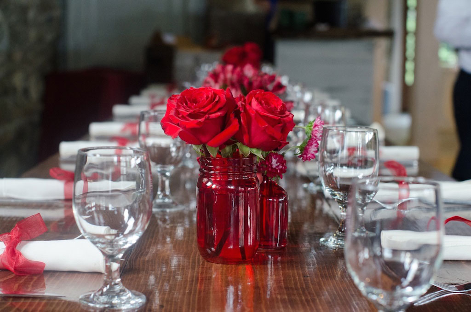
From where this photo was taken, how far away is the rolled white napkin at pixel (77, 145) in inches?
64.6
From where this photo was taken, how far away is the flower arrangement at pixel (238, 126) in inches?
38.5
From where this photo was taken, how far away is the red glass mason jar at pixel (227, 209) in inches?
40.1
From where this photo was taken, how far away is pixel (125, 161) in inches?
36.1
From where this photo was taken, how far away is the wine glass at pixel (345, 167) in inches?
43.2
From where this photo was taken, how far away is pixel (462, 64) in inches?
90.5
